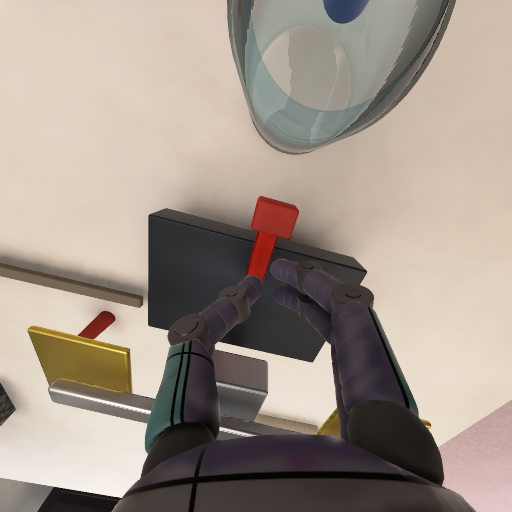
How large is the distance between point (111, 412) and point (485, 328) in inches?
15.59

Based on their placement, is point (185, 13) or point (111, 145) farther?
point (111, 145)

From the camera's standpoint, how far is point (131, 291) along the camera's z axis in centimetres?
24.3

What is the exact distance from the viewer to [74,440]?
447 mm

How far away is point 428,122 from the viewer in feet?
0.498

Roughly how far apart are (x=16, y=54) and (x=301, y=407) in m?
0.552

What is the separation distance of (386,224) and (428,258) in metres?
0.067

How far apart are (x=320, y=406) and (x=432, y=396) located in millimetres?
182

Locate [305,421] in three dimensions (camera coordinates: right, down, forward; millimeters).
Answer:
(96, 321, 356)

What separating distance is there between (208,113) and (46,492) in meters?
2.315

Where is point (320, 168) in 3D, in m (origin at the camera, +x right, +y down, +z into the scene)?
(0.060, -0.081, 0.170)

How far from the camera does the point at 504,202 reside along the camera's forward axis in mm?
174

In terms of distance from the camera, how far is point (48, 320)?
27.4cm

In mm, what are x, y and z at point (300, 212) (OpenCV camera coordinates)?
(46, -45, 188)

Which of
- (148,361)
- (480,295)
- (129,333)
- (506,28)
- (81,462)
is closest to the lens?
(506,28)

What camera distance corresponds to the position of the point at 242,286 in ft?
0.276

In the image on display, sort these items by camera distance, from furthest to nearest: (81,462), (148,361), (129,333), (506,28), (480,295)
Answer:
(81,462) > (148,361) > (129,333) > (480,295) > (506,28)

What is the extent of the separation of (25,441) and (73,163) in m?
0.747

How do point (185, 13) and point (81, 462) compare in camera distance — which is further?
point (81, 462)

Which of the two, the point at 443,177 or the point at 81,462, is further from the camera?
the point at 81,462

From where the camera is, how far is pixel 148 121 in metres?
0.161

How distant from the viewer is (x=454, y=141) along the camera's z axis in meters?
0.156

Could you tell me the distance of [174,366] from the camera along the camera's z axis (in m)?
0.051
